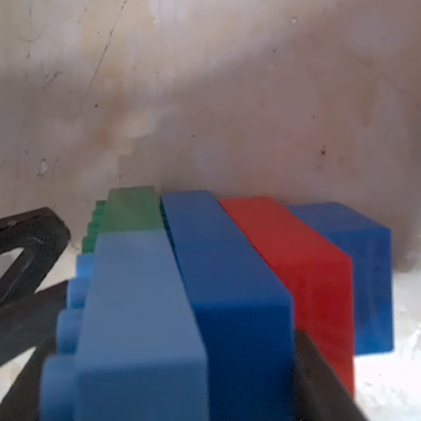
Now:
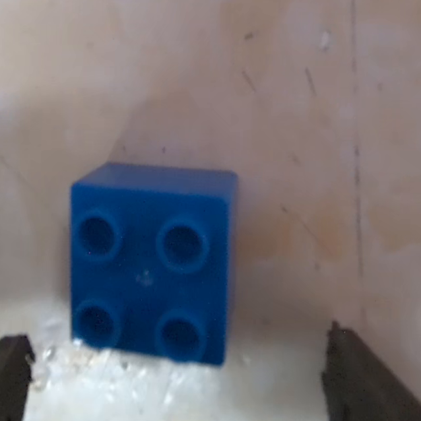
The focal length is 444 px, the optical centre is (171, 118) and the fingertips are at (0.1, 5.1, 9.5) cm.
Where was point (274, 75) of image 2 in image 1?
out of view
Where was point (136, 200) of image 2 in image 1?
out of view
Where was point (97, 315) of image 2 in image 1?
out of view
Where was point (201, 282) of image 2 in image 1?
out of view
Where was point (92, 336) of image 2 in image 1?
out of view
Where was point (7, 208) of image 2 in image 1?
[385, 116]
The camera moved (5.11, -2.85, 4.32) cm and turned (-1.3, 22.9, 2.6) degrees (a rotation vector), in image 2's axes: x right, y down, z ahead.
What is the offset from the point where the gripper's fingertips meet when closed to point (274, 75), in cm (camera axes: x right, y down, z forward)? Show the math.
Same point in image 1: out of view, so can't triangulate
Estimated depth: about 10.0 cm
Right of the camera = (x - centre x) * depth / focal length = (274 - 171) * 10.0 / 444 = 2.3 cm
Down from the camera = (y - centre y) * depth / focal length = (75 - 118) * 10.0 / 444 = -1.0 cm
Offset = (right, down, depth) - fingertips = (2.3, -1.0, 10.0) - (0.1, 5.1, 9.5) = (2.2, -6.1, 0.5) cm
Between the fingers? no
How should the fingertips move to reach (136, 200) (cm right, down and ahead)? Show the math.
Same point in image 1: out of view, so can't triangulate
Estimated depth: about 8.7 cm
Right of the camera = (x - centre x) * depth / focal length = (136 - 171) * 8.7 / 444 = -0.7 cm
Down from the camera = (y - centre y) * depth / focal length = (200 - 118) * 8.7 / 444 = 1.6 cm
Offset = (right, down, depth) - fingertips = (-0.7, 1.6, 8.7) - (0.1, 5.1, 9.5) = (-0.8, -3.5, -0.8) cm
Between the fingers? no
